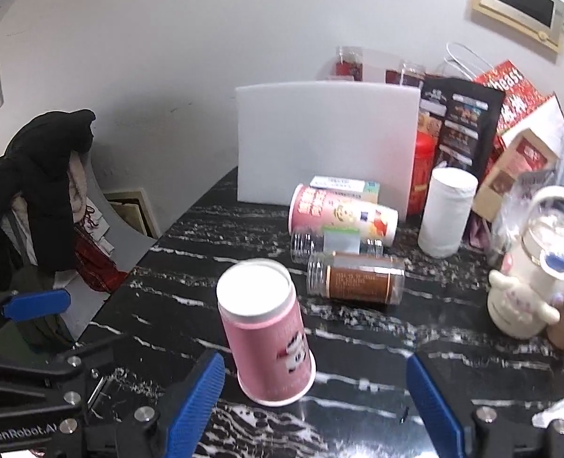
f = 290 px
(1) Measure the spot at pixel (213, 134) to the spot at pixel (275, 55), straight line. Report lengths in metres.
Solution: 0.303 metres
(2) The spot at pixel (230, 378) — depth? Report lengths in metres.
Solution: 0.296 metres
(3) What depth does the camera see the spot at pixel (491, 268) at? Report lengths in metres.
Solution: 0.391 metres
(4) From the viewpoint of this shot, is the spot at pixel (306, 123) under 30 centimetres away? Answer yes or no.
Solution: no
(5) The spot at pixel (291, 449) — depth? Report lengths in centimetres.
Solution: 22.0 centimetres
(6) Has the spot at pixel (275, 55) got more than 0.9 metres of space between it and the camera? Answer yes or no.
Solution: no
